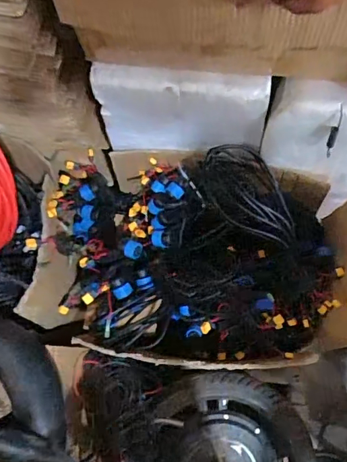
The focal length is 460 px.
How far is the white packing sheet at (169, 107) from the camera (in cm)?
79.7
